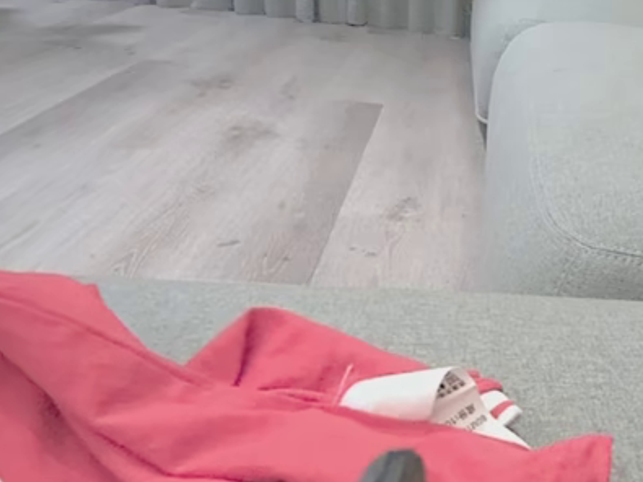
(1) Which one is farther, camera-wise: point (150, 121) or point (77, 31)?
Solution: point (77, 31)
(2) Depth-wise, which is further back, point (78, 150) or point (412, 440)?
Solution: point (78, 150)
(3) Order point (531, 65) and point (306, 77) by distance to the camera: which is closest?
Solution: point (531, 65)
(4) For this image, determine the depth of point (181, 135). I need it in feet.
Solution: 6.4 feet
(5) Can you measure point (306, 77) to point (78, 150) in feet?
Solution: 3.1 feet
